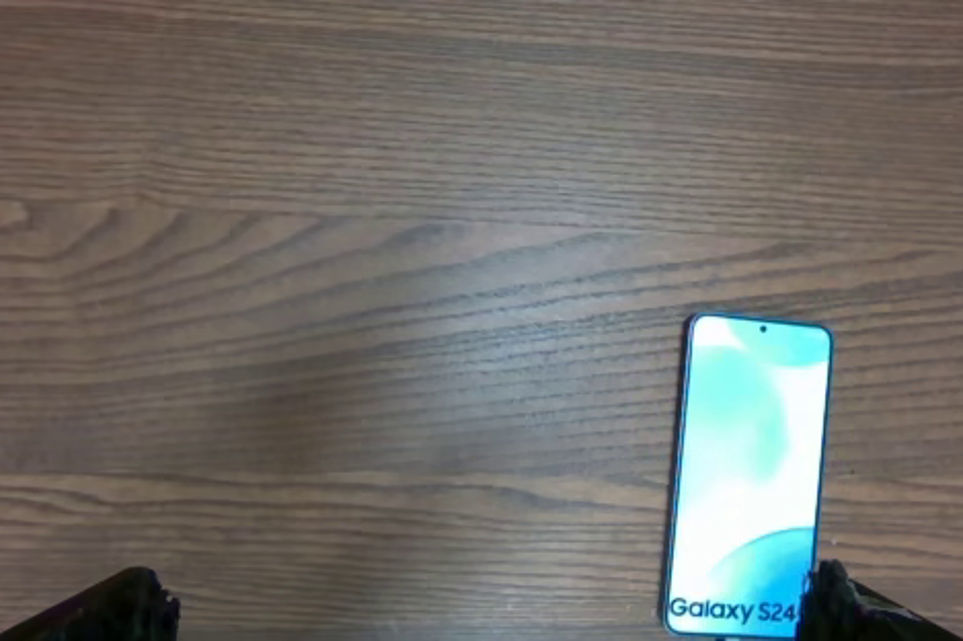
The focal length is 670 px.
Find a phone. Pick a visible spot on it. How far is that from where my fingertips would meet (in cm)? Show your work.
Where the fingertips would meet: at (488, 607), depth ≈ 9.5 cm
Phone: at (750, 440), depth ≈ 33.0 cm
Ahead = object depth - fingertip depth = 33.0 - 9.5 = 23.5 cm
Right of the fingertips ≈ 12.8 cm
Down from the fingertips ≈ 0.1 cm
Distance = √(ahead² + right² + down²) = √(23.5² + 12.8² + 0.1²) = 26.8 cm
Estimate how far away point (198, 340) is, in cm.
30.9
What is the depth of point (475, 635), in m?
0.322
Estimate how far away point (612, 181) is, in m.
0.332
